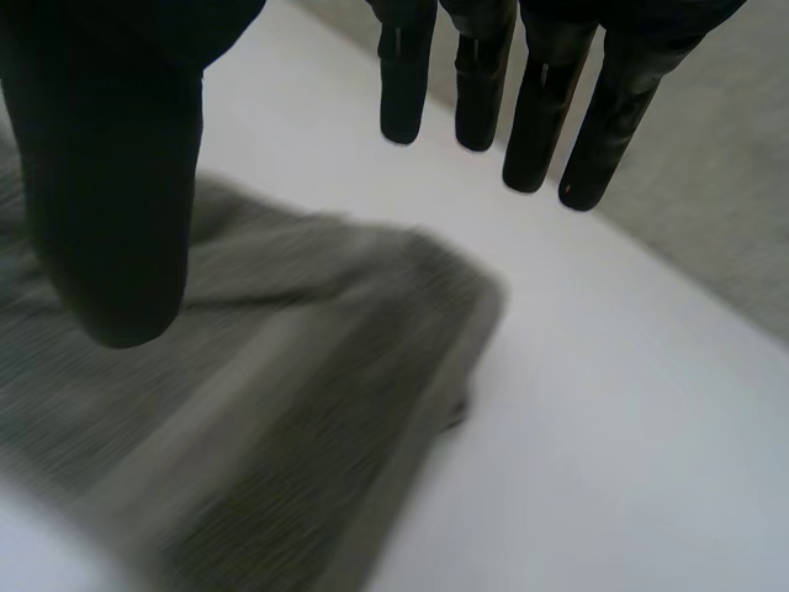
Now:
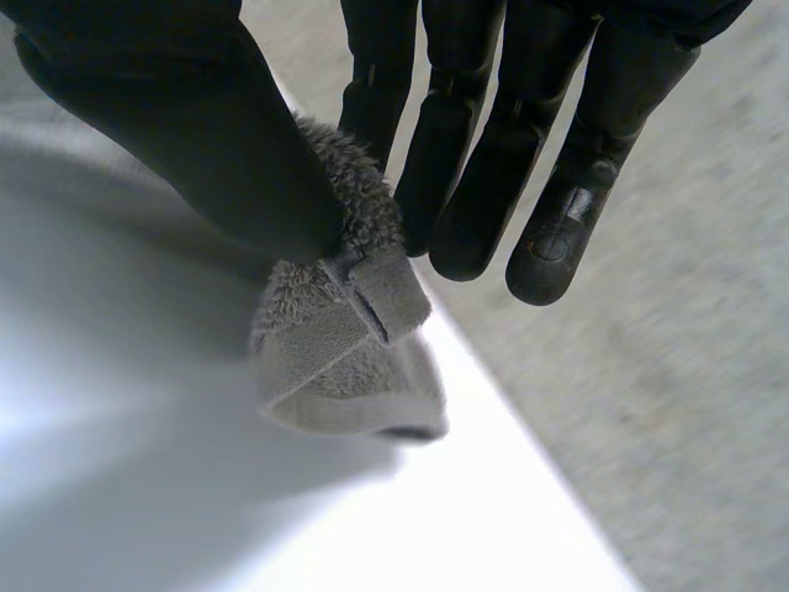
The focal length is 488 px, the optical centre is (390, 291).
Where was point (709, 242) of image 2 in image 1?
out of view
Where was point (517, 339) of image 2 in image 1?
[651, 193]
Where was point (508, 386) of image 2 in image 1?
[654, 241]
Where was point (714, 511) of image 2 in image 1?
out of view
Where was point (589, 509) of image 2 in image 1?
[774, 332]
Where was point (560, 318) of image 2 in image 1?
[693, 158]
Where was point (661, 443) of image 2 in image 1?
out of view
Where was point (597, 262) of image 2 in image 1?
[721, 85]
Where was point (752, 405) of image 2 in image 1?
out of view
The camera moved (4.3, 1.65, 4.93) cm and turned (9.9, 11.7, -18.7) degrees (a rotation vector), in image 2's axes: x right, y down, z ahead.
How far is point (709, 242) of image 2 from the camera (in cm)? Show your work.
Same point in image 1: out of view, so can't triangulate
Depth ~ 52.2 cm
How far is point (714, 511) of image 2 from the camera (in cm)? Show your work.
Same point in image 1: out of view, so can't triangulate
Depth ~ 52.8 cm
